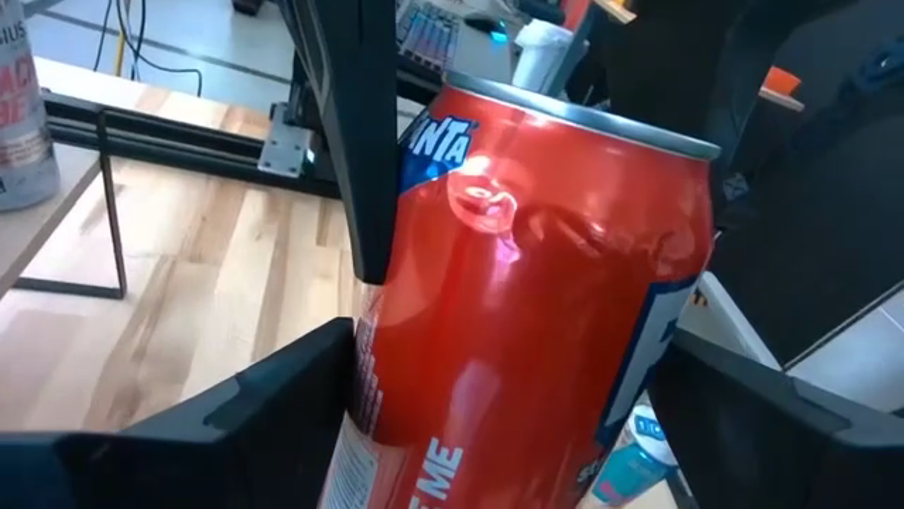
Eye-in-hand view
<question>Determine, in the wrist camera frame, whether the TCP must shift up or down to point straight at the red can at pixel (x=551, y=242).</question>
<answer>up</answer>
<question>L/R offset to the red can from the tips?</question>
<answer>right 0.004 metres</answer>
